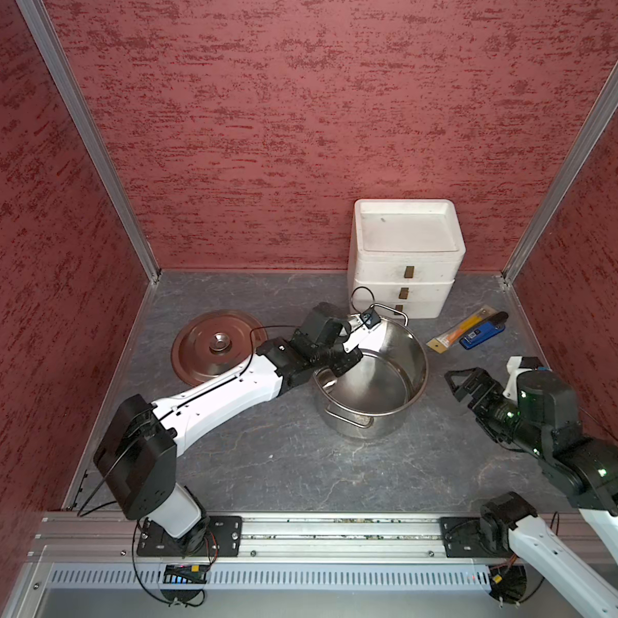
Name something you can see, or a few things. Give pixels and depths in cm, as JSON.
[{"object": "blue stapler", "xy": [496, 323], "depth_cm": 106.2}]
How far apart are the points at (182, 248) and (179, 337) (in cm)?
31.1
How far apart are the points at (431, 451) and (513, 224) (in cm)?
72.6
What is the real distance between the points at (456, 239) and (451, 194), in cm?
15.8
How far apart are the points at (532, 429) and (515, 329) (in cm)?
63.8
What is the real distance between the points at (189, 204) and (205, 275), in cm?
24.6
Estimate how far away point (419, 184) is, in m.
1.018
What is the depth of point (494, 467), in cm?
84.8
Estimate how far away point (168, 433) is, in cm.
43.4
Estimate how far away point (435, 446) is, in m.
0.878
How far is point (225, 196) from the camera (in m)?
1.054
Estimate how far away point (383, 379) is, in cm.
99.0
